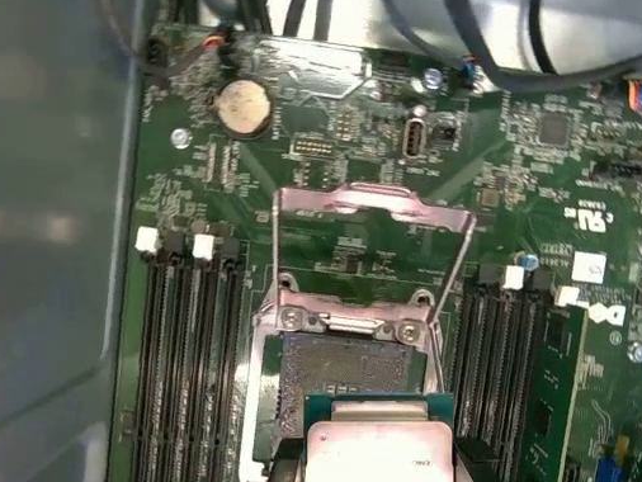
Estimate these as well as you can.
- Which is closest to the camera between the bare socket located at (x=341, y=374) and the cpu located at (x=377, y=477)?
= cpu
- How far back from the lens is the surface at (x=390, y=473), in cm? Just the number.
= 14.2
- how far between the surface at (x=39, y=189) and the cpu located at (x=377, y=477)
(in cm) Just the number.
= 12.6
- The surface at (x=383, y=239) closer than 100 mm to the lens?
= No.
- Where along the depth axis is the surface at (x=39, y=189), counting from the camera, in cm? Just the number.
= 14.5
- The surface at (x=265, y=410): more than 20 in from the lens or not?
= No.
